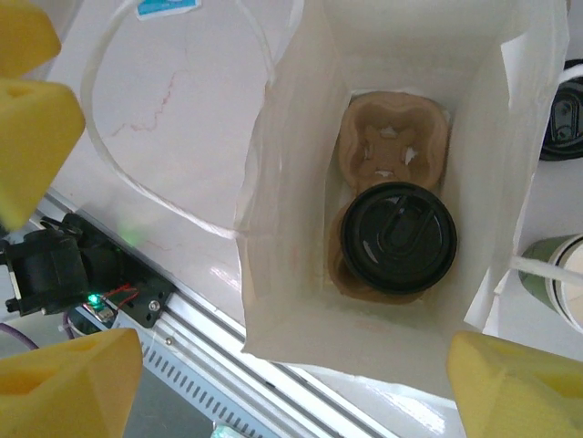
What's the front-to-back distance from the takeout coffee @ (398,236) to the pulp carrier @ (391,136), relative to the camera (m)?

Roughly 0.135 m farther from the camera.

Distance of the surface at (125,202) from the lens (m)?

0.495 m or so.

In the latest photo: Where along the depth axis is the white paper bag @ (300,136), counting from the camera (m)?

Somewhere near 0.251 m.

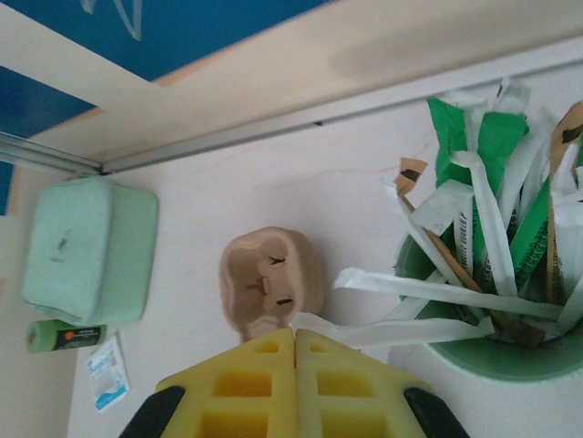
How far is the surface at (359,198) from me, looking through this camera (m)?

0.401 m from the camera.

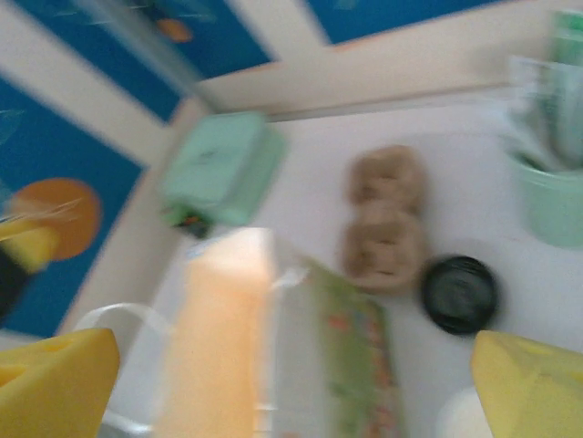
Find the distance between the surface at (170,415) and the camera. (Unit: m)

Its depth is about 0.302 m.

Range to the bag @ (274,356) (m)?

Roughly 0.256 m.

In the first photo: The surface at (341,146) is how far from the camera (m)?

About 0.375 m from the camera.

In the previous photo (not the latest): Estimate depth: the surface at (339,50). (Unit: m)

0.369 m.

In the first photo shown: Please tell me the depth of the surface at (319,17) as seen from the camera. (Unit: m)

Close to 0.215 m.

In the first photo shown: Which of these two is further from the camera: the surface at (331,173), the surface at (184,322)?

It's the surface at (184,322).

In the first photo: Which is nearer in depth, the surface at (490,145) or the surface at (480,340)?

It's the surface at (480,340).

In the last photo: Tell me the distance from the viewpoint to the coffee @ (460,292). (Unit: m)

The depth is 0.424 m.

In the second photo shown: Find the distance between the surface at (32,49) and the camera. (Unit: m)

About 0.387 m from the camera.

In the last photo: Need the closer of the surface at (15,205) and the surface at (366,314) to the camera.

The surface at (366,314) is nearer.

